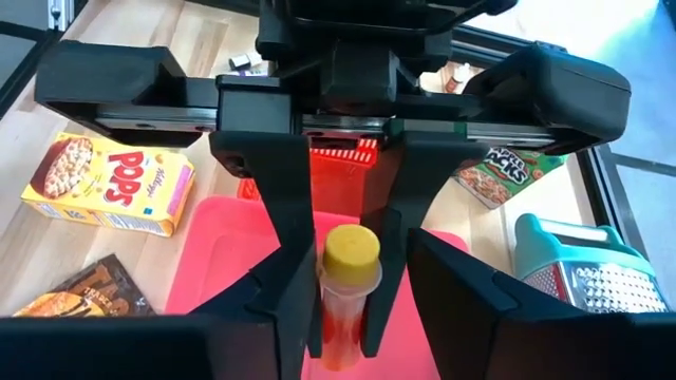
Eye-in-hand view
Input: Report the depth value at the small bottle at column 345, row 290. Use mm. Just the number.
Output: 94
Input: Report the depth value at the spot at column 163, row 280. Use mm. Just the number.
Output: 324
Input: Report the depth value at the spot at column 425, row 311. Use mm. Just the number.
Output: 91
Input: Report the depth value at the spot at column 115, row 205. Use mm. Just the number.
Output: 306
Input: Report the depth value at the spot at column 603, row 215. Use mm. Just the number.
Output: 449
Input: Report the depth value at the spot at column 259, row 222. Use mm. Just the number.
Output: 342
